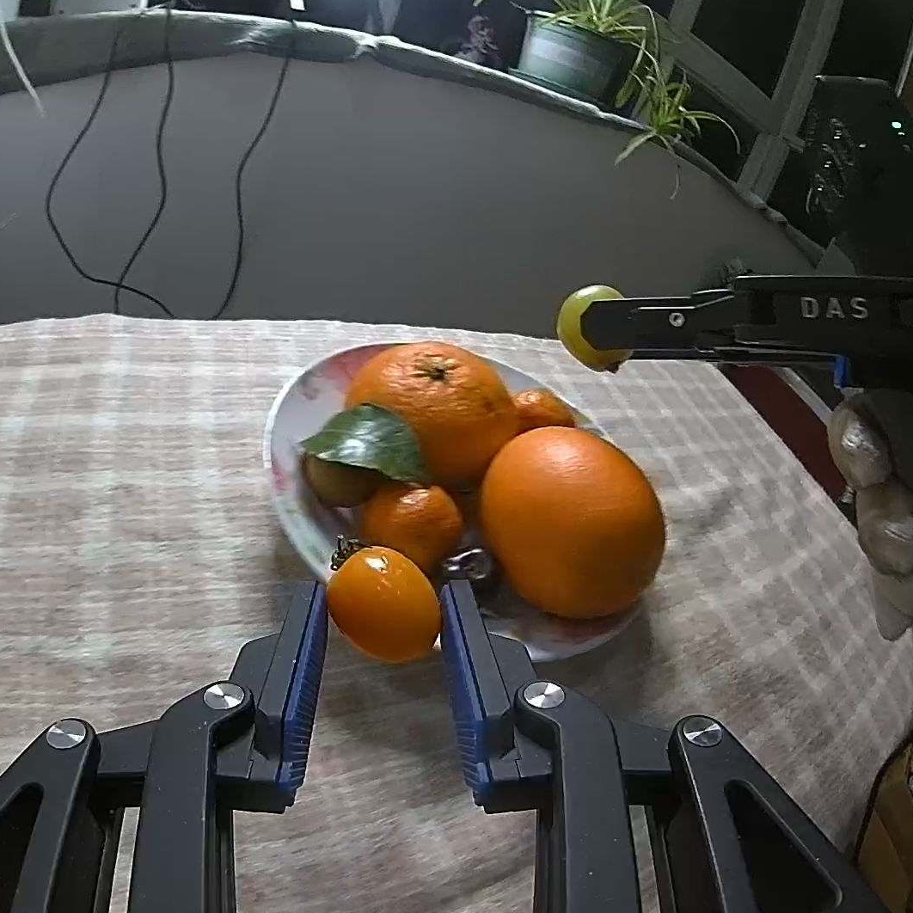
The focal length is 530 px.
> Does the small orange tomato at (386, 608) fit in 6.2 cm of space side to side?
Yes.
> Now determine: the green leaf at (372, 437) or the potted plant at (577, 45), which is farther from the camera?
The potted plant.
